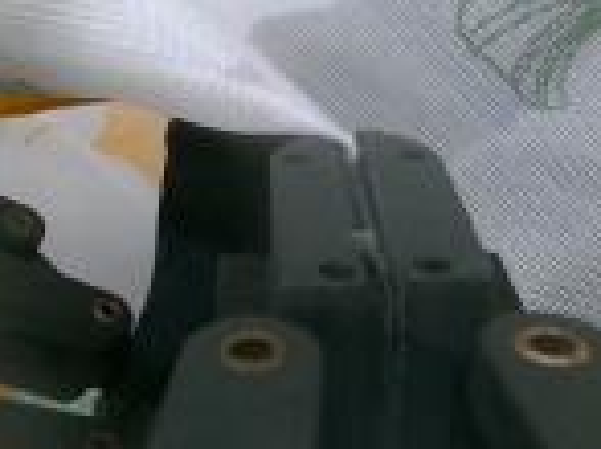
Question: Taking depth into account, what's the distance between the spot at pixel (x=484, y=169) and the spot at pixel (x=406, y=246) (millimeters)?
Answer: 106mm

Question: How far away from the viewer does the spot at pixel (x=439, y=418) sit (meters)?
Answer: 0.106m

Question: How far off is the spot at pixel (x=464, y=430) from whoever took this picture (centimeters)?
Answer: 10.3cm

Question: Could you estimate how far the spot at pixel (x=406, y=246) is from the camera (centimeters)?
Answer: 11.0cm

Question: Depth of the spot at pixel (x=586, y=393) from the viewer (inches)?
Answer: 3.4in

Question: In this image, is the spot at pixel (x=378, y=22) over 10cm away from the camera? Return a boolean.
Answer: True

